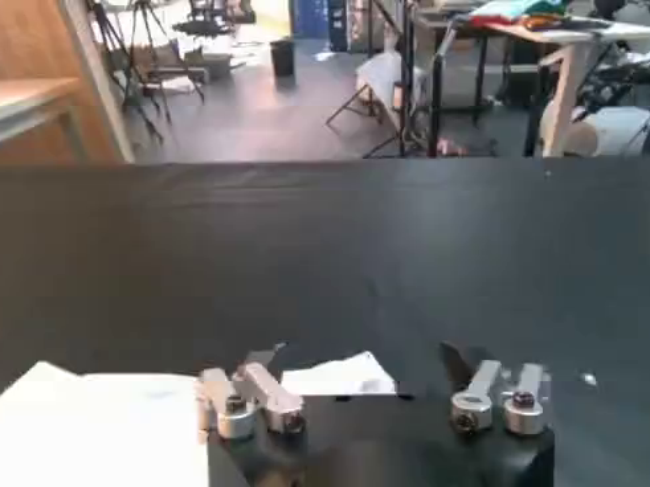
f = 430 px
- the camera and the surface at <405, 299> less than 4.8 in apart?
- No.
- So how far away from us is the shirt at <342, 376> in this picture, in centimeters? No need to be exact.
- It's roughly 23 cm from the lens.
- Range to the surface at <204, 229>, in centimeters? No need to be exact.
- 39 cm from the camera.
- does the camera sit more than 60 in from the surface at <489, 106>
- Yes.
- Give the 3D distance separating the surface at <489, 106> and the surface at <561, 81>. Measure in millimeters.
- Just about 2297 mm.
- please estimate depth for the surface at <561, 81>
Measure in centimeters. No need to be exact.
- About 144 cm from the camera.
